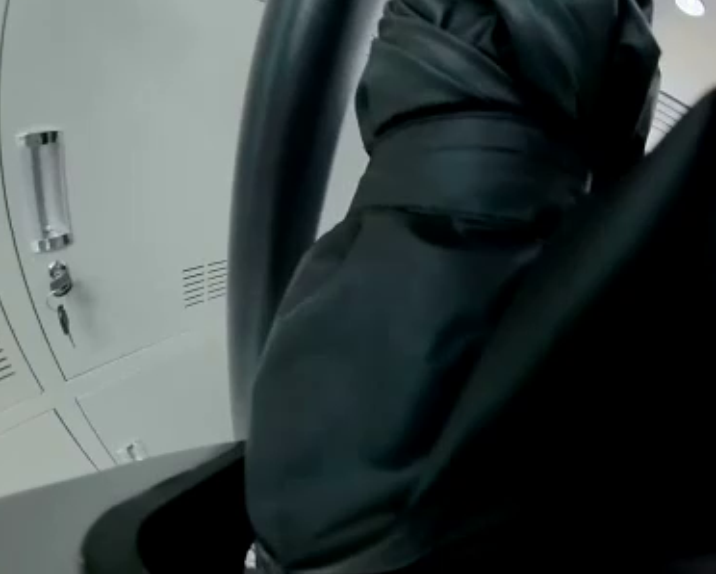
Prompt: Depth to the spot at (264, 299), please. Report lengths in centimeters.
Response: around 16.2 cm

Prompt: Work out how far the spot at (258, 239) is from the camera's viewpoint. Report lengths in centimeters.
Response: around 14.1 cm

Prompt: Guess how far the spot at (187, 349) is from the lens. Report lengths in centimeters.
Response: around 39.8 cm

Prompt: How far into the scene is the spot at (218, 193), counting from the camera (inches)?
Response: around 12.9 in

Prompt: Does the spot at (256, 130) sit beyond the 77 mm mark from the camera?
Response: yep

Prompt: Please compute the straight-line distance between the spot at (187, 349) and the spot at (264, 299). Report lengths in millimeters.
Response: around 321 mm

